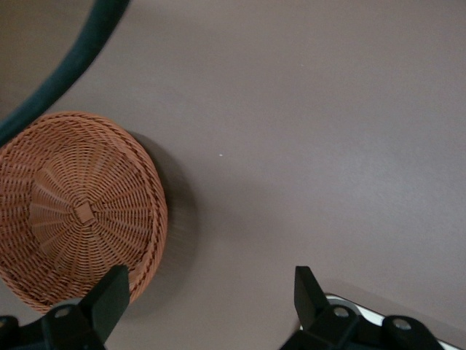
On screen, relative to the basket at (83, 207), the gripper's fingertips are lower.
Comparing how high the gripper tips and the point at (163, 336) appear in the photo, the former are higher.
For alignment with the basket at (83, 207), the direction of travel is left.
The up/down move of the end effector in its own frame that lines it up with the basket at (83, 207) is 3.4 cm down.
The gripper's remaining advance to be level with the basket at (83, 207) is 26.1 cm.
